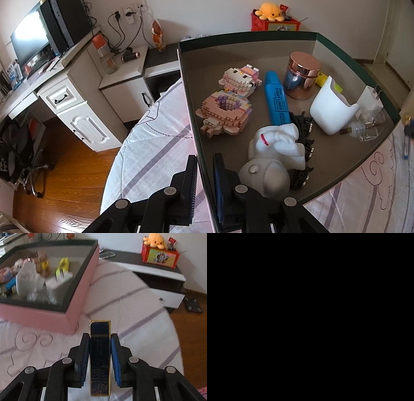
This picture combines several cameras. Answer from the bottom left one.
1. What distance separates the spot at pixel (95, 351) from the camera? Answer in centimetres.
The spot at pixel (95, 351) sits about 10.8 centimetres away.
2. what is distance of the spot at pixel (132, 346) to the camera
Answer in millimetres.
Roughly 156 millimetres from the viewpoint.
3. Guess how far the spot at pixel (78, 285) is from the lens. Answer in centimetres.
Approximately 16.0 centimetres.
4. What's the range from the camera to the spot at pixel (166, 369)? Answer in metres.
Maybe 0.066 metres.
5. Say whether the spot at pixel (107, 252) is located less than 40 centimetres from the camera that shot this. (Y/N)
N
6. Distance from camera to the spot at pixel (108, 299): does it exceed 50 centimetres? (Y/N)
N
